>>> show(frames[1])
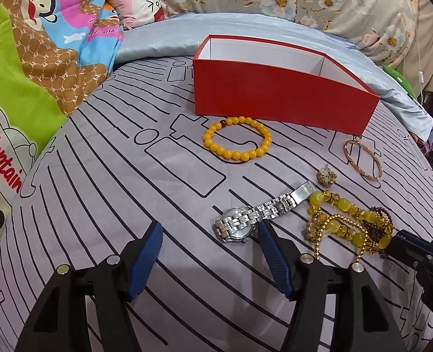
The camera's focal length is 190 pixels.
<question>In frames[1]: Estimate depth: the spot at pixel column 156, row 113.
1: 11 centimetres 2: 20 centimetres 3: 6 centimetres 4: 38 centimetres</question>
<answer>2: 20 centimetres</answer>
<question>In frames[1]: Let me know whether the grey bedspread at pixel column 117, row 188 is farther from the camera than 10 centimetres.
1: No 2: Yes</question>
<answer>2: Yes</answer>
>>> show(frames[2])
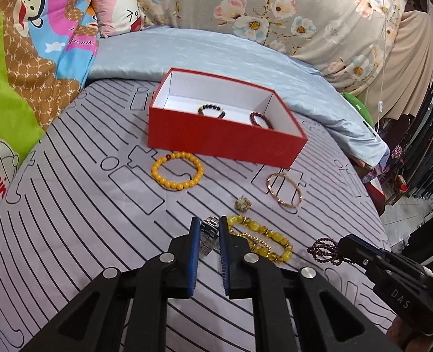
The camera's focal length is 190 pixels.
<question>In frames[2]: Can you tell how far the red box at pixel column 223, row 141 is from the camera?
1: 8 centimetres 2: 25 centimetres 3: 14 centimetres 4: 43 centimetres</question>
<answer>2: 25 centimetres</answer>
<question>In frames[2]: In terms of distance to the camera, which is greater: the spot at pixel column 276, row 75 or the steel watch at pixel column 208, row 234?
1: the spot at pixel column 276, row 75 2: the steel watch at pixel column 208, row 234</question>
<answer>1: the spot at pixel column 276, row 75</answer>
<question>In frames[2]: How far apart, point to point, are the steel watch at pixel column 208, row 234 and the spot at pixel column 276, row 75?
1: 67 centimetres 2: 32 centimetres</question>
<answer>1: 67 centimetres</answer>
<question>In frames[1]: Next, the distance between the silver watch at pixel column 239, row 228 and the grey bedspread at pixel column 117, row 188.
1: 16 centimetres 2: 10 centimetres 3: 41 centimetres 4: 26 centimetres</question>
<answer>2: 10 centimetres</answer>
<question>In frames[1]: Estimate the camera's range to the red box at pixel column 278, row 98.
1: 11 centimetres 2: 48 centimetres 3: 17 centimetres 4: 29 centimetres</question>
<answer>3: 17 centimetres</answer>
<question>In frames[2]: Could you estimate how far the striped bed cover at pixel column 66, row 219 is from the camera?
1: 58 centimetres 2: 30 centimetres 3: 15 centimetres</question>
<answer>3: 15 centimetres</answer>
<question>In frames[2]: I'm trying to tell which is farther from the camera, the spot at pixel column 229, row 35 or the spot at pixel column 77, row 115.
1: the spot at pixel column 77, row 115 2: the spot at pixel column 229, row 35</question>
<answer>2: the spot at pixel column 229, row 35</answer>
